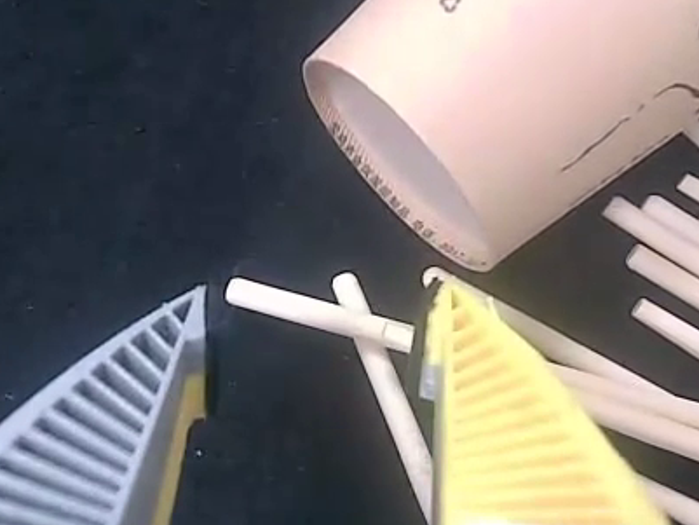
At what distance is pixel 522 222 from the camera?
0.143 meters

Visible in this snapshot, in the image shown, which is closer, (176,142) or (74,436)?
(74,436)

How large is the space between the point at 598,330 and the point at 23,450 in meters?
0.126

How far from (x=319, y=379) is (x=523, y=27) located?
8.3 centimetres

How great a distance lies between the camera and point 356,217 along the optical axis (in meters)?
0.181

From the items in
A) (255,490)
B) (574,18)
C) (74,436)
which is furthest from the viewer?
(255,490)

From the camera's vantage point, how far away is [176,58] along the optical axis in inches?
7.41

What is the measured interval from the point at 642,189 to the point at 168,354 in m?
0.123

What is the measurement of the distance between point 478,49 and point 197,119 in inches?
3.11

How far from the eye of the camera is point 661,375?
0.176 meters

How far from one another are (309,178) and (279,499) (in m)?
0.070

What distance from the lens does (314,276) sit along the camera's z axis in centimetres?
17.7

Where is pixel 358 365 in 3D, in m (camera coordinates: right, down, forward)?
(0.002, 0.022, 0.172)

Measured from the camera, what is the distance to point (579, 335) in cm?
17.7

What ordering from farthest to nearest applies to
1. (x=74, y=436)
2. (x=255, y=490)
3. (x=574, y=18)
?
(x=255, y=490), (x=574, y=18), (x=74, y=436)

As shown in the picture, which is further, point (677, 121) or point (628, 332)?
point (628, 332)

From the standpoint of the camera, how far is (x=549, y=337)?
0.174 metres

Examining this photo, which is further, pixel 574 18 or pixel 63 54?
pixel 63 54

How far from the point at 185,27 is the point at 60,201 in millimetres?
53

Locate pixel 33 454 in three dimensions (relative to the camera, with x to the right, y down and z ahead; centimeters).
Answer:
(-3.6, 2.2, 9.1)

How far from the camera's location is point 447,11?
0.433 feet

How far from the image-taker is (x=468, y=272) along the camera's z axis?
179 millimetres

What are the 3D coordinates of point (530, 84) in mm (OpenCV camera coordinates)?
(30, -30, 132)
